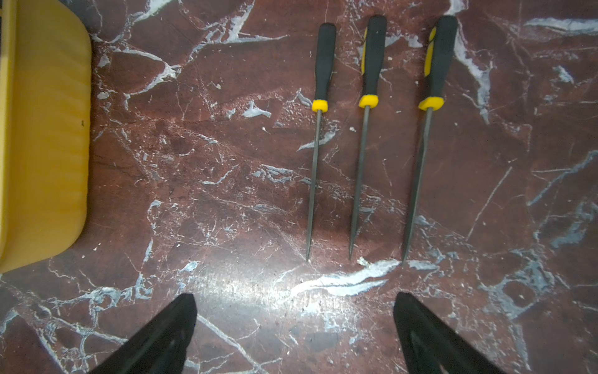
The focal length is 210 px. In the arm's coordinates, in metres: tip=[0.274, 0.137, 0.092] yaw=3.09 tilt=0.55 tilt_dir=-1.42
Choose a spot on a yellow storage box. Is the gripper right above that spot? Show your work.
Yellow storage box: at (50, 139)
Going straight down, the gripper lands at: (307, 257)
Error right in the image ≈ -0.204 m
Error up in the image ≈ 0.089 m
Image right, in the arm's axes = (cos(yaw), sin(yaw)) = (cos(3.09), sin(3.09)) = (-0.999, 0.052)
Image up, in the arm's axes = (-sin(yaw), cos(yaw)) = (-0.052, -0.999)
Move = error right × image right + error up × image up = -0.204 × (-0.999, 0.052) + 0.089 × (-0.052, -0.999) = (0.199, -0.100) m
New position = tip + move = (0.274, 0.137) + (0.199, -0.100) = (0.473, 0.037) m
Distance to move = √(0.199² + (-0.100)²) = 0.223 m
Lined up (within 0.02 m)? 0.223 ≥ 0.02, so no
